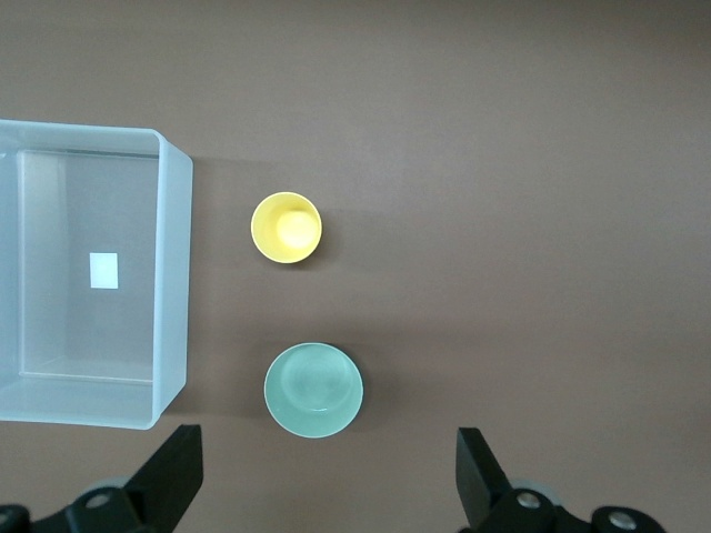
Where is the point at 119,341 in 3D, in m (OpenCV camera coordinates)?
(-0.316, 0.093, 0.565)

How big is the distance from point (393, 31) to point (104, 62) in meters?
0.361

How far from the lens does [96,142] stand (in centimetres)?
49.4

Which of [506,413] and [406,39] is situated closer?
[406,39]

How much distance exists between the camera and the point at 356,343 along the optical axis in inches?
22.19

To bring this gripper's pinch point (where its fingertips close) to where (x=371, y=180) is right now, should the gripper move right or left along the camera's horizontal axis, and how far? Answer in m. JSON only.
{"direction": "right", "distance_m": 0.026}

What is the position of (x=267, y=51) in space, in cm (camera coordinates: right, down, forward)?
(-11.4, -27.2, 52.9)

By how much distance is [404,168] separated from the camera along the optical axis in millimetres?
542

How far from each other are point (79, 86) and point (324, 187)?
13.06 inches

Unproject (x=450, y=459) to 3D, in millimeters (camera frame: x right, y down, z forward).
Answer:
(123, 253, 578)

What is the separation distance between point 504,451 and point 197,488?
1.734 feet

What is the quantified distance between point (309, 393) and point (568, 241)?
0.391 meters

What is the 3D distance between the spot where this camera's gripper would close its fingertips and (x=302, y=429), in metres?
0.403

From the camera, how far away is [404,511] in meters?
0.585

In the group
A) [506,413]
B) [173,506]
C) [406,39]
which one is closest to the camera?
[173,506]

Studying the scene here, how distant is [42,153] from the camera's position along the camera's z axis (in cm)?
54.0

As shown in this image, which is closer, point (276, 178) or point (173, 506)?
point (173, 506)

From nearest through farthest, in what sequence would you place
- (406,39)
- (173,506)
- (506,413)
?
(173,506), (406,39), (506,413)

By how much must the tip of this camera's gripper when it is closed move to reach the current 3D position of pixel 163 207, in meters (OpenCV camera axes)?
(-0.197, -0.131, 0.292)

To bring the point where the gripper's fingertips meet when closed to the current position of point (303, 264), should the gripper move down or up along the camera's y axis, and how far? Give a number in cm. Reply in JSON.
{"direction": "up", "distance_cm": 7.1}

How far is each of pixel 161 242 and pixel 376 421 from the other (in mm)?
348

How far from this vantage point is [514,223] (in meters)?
0.548

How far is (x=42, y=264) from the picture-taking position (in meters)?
0.554

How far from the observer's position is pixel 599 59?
0.529 meters

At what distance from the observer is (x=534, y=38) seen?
0.527 m

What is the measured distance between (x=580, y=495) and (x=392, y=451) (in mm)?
264

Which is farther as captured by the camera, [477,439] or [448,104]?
[448,104]
